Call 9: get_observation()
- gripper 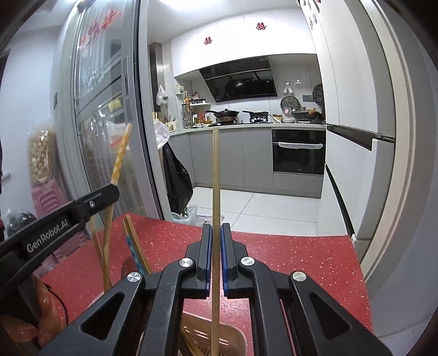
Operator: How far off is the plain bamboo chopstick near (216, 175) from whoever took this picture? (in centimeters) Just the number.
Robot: 14.2
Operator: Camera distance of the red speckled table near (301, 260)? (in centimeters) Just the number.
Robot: 30.1
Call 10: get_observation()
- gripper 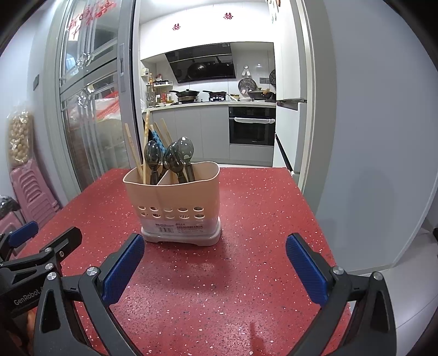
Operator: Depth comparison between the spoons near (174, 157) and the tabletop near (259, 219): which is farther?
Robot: tabletop
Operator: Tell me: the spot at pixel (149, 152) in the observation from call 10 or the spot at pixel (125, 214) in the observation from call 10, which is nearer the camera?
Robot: spot at pixel (149, 152) in the observation from call 10
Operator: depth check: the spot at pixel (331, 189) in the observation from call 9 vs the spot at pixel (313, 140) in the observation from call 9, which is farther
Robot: spot at pixel (313, 140) in the observation from call 9
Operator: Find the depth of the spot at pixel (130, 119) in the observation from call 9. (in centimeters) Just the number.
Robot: 43.3
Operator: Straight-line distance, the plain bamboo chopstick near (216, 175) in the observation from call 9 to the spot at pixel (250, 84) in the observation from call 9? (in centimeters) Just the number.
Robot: 222.8
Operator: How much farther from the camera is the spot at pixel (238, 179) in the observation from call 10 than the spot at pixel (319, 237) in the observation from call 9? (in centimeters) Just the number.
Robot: 16.9
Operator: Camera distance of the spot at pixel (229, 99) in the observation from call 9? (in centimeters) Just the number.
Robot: 210.8
